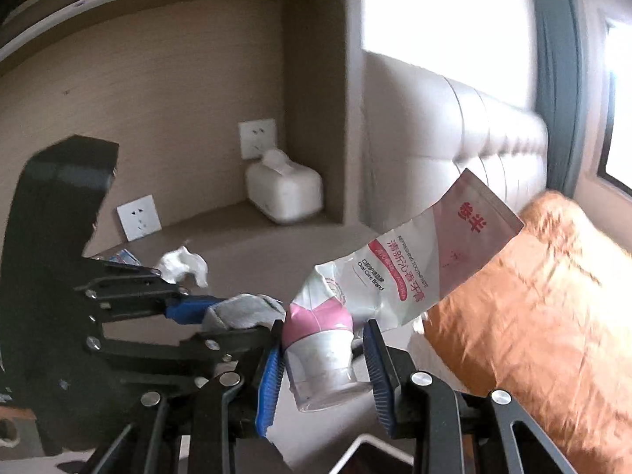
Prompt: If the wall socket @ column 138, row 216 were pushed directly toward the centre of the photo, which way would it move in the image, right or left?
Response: right

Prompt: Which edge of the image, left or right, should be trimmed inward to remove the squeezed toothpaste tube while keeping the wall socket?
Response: right

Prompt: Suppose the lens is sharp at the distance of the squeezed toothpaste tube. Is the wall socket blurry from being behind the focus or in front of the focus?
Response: behind the focus

